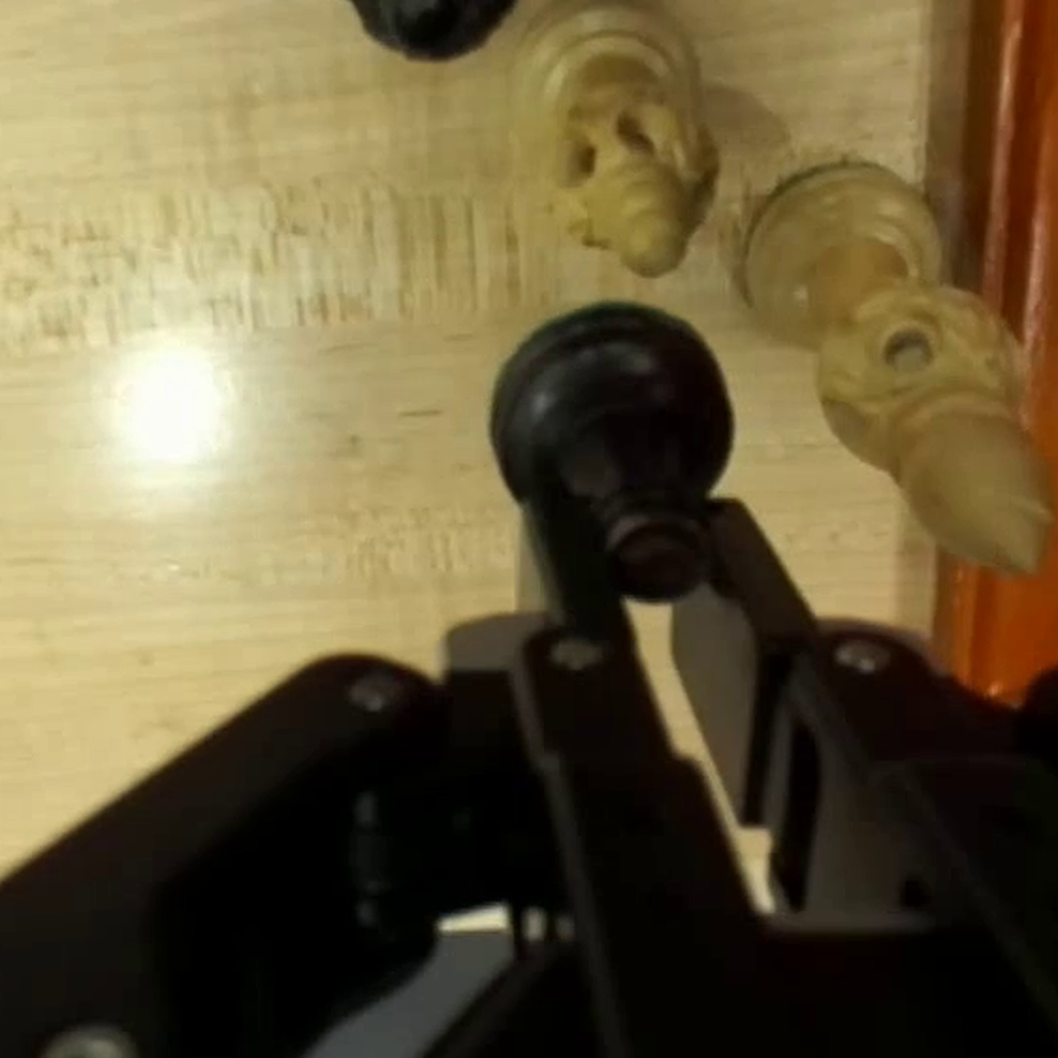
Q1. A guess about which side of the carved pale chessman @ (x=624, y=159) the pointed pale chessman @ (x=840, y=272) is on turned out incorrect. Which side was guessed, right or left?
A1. left

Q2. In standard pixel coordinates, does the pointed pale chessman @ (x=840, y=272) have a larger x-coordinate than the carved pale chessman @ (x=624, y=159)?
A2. yes

